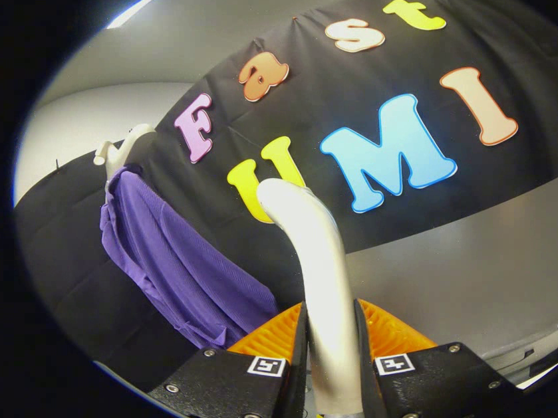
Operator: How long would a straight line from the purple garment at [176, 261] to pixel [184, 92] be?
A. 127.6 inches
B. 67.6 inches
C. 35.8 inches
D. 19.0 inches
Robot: A.
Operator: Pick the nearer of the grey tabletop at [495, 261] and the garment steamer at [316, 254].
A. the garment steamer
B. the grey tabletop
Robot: A.
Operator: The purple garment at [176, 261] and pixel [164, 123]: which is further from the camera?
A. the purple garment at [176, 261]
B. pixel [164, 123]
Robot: B.
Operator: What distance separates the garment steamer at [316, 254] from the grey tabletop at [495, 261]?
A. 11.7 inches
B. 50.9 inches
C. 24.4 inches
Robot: A.
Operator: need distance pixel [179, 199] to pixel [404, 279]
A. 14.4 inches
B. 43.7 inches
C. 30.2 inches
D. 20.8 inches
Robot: B.
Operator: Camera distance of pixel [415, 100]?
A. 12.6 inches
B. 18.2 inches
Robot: B.
